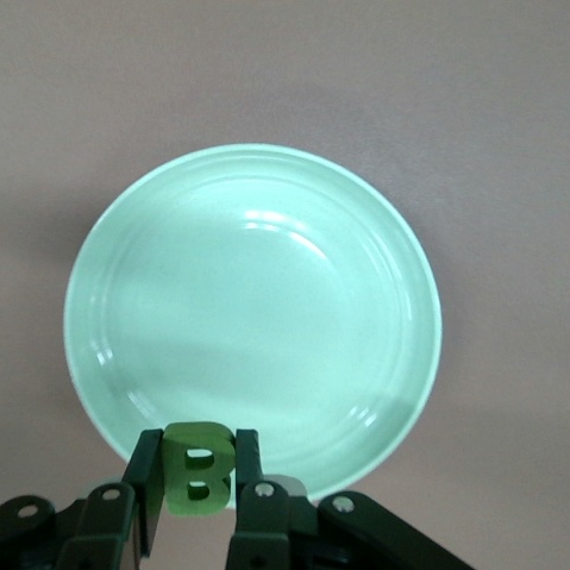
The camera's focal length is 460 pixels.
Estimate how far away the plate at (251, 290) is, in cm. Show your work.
True size ~ 20.1 cm
Edges: (70, 275), (438, 351)
Size in the image = sqrt((438 - 70)**2 + (351 - 275)**2) = 376 px
Depth = focal length * true size / size in the image = 460 * 20.1 / 376 = 24.6 cm
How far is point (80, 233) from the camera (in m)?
0.262
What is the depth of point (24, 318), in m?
0.273
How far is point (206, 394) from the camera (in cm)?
26.7
